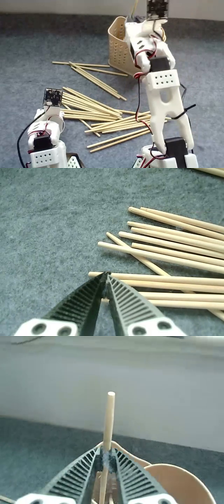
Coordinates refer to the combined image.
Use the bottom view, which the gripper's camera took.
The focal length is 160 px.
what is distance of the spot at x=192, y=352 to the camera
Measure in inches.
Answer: Somewhere near 10.3in.
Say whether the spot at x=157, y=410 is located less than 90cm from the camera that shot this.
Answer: Yes.
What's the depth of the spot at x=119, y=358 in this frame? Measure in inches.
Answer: 12.4in.
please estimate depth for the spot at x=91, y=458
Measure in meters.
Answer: Depth: 0.114m.
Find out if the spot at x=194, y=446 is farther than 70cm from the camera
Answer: No.
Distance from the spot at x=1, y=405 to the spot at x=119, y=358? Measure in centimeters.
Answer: 41.9cm or so.
